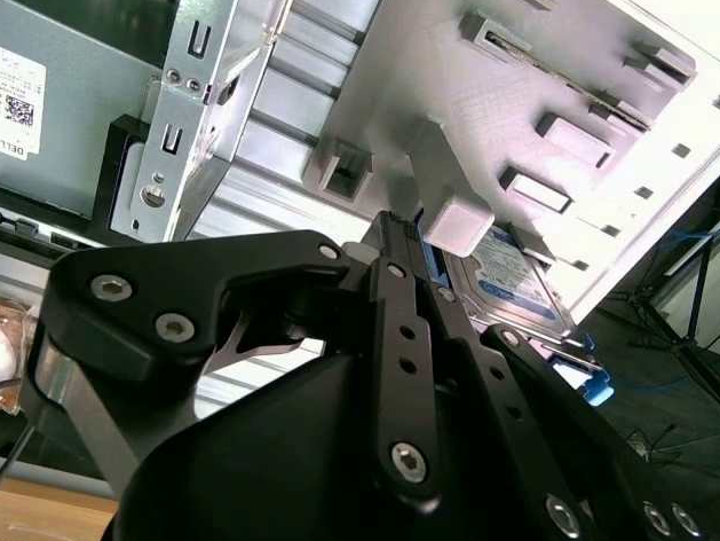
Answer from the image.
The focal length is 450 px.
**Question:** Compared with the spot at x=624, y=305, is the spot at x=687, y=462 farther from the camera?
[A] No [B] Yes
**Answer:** B

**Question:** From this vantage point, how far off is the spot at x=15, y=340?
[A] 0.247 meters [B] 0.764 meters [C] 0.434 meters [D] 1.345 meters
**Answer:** C

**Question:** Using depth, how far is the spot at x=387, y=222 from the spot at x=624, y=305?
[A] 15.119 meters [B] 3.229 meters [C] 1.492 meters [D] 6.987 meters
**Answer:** C

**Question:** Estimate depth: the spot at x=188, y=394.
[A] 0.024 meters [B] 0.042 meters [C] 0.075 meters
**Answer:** C

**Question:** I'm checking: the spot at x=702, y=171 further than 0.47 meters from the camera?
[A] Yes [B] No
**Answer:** B

